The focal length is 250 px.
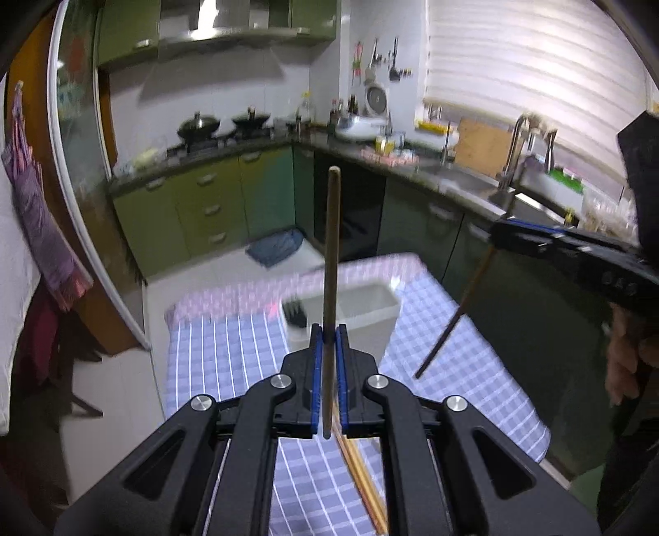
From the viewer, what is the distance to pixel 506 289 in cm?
73.2

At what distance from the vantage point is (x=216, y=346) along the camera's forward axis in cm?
42.5

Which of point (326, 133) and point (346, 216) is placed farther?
point (326, 133)

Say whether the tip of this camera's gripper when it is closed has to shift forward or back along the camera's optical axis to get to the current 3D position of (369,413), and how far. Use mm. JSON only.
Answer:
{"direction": "back", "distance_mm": 60}

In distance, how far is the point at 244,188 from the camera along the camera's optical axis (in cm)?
163.4

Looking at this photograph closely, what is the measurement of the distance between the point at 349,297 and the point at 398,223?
87.2 centimetres

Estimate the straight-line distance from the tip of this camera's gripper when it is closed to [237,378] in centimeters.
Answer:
32.3

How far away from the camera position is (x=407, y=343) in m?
0.440

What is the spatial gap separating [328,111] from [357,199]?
1.126 m

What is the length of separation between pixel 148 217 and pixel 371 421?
175.1 cm

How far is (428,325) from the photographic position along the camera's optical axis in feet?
1.552

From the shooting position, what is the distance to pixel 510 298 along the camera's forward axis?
726 mm

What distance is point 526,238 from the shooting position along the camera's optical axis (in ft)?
0.383

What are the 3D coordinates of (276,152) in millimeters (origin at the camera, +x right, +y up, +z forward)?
(-349, 817, 1613)

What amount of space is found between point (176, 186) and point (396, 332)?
153.2cm

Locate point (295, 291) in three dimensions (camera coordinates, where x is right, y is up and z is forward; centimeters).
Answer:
(-6.7, -4.6, 54.3)

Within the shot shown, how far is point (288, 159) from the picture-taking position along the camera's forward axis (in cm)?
169.4

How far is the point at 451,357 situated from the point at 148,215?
5.653 feet

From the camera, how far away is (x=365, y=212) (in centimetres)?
129.1

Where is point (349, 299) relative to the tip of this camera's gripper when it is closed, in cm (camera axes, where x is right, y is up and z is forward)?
(3.0, -0.5, 20.8)

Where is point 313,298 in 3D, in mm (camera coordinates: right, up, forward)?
(-17, -36, 322)

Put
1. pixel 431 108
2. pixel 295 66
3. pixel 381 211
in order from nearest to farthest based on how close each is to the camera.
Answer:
pixel 381 211 < pixel 431 108 < pixel 295 66

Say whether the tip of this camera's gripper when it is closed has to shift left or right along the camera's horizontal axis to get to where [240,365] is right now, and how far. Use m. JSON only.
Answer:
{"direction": "left", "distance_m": 0.148}

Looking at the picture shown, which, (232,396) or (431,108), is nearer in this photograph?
(232,396)

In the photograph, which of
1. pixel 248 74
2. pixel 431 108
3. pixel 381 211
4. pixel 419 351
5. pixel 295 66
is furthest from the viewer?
pixel 295 66

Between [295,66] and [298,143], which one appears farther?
[295,66]

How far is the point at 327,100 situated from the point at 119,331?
2262 mm
